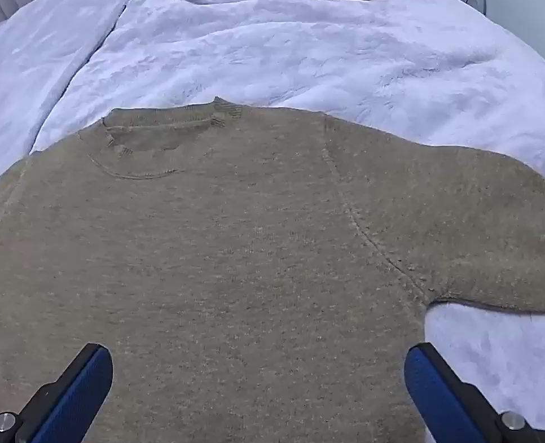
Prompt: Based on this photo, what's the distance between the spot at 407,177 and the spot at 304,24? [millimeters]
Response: Roughly 256 mm.

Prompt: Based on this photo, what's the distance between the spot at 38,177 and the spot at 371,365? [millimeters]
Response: Roughly 351 mm.

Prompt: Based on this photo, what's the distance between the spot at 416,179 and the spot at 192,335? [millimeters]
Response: Roughly 204 mm.

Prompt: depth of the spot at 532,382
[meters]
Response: It's about 0.160 m away.

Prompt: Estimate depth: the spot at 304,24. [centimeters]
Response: Around 38.8 cm.

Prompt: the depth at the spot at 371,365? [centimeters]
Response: Depth: 18.8 cm.

